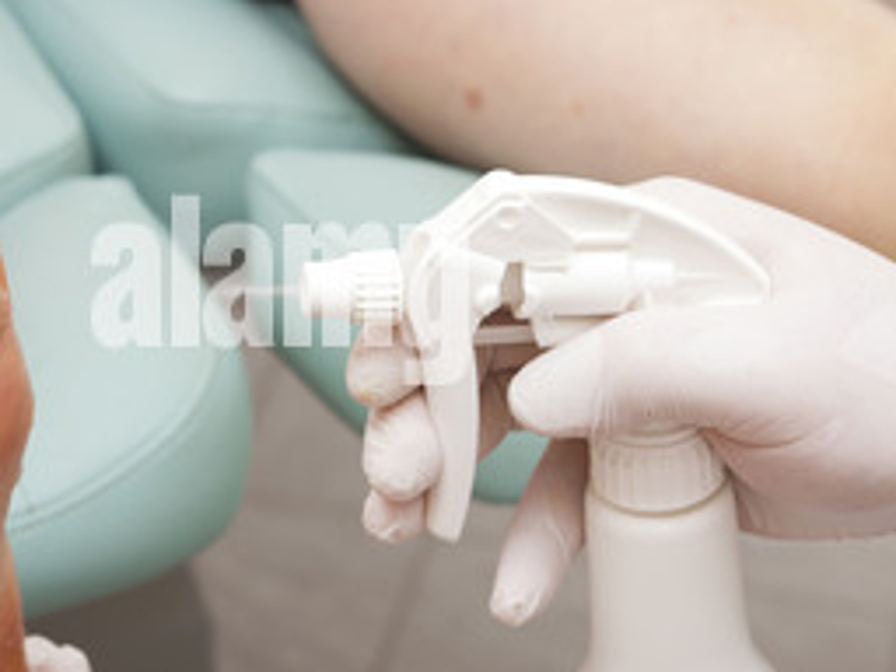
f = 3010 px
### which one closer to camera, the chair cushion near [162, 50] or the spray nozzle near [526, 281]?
The spray nozzle.

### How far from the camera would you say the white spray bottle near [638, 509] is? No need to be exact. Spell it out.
Eighty-two centimetres.

